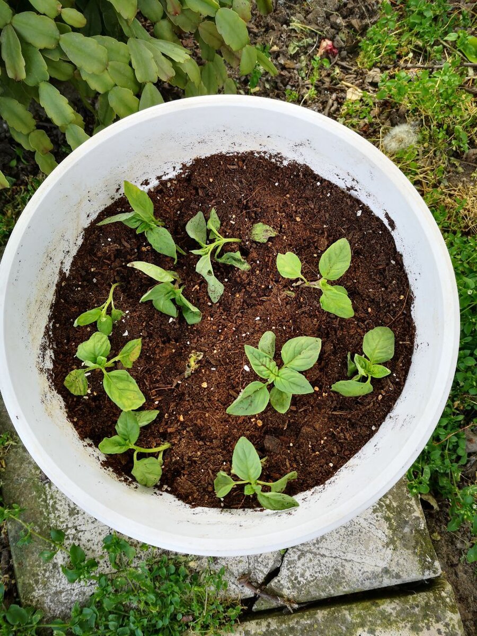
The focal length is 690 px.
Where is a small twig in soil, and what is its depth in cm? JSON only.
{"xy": [266, 594], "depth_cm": 68.8}
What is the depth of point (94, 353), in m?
0.575
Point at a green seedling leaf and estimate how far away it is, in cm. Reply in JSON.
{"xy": [153, 271], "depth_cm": 57.9}
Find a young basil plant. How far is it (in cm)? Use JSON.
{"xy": [276, 375], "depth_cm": 57.0}
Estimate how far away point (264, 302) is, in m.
0.624
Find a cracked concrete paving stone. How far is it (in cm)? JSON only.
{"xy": [360, 554], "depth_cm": 69.1}
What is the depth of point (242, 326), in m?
0.620
